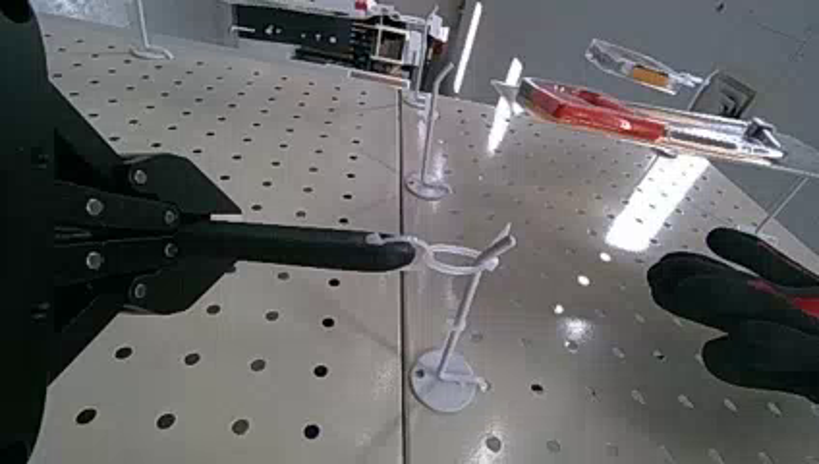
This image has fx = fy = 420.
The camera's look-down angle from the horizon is 38 degrees.
